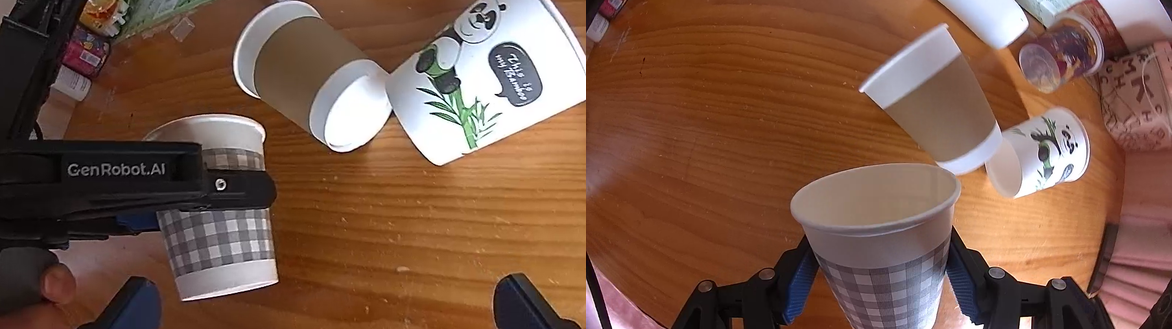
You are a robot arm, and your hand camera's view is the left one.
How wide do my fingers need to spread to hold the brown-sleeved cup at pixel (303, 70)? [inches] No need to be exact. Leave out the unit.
2

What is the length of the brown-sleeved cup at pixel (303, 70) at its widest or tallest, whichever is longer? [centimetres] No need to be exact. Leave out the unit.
10

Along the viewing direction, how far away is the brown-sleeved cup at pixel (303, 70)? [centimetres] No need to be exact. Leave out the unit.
21

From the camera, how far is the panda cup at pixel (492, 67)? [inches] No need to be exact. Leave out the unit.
6

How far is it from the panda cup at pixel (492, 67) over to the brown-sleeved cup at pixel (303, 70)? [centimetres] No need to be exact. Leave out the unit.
10

